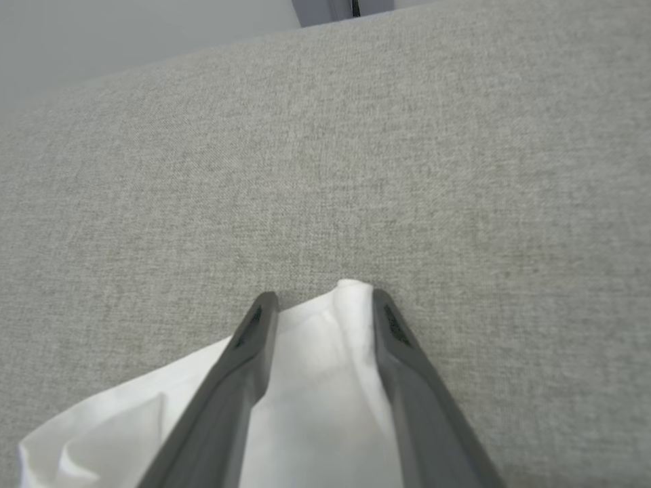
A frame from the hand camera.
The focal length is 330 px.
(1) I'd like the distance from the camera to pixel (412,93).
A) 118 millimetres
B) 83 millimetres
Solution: A
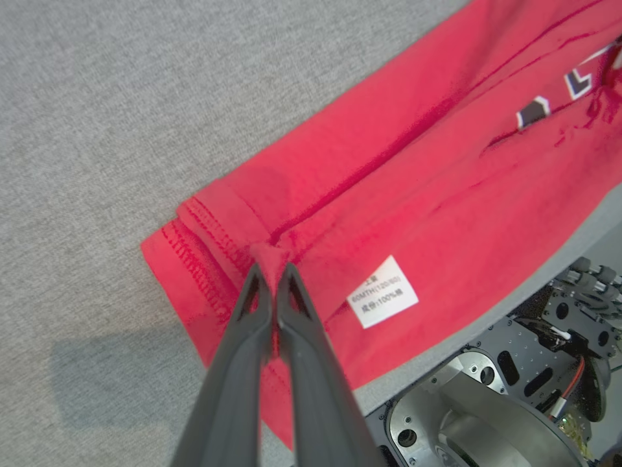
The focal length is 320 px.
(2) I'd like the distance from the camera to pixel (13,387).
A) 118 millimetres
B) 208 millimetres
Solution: A
